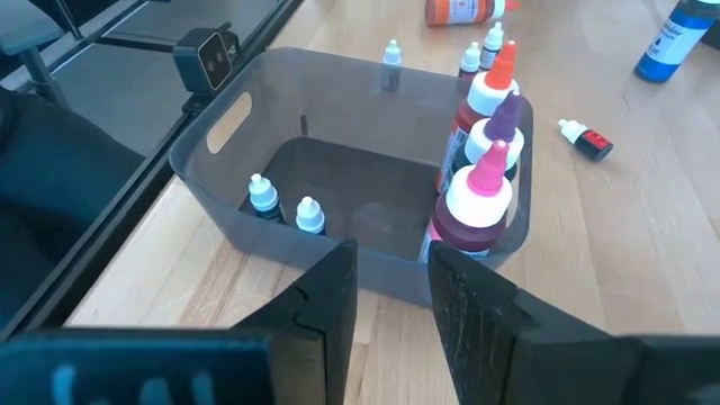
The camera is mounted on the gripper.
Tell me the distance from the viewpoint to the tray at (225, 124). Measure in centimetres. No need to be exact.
27 cm
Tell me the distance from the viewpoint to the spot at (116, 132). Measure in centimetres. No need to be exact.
141 cm
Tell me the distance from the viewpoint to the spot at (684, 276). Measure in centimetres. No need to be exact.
25 cm
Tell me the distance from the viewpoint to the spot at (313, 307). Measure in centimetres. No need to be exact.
7 cm
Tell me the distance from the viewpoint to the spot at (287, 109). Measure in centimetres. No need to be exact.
31 cm
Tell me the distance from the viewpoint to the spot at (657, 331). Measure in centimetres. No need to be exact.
22 cm
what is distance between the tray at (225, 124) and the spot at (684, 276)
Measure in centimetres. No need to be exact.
34 cm
